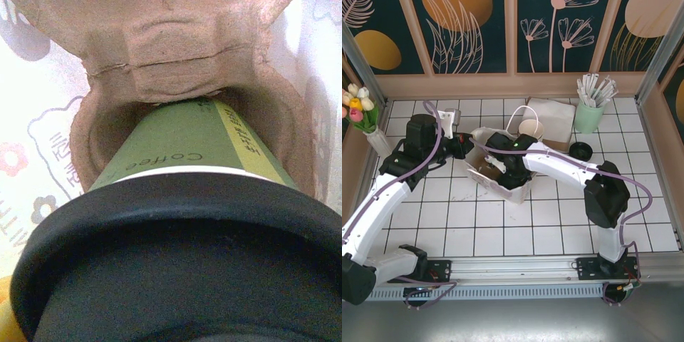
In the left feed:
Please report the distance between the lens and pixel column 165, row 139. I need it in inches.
around 3.3 in
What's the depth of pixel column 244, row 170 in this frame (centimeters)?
around 6.6 cm
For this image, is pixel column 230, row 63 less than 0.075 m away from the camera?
no
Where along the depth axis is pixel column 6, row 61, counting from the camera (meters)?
around 0.157 m
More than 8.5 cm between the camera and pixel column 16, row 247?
yes
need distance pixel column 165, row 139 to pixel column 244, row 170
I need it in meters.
around 0.028 m
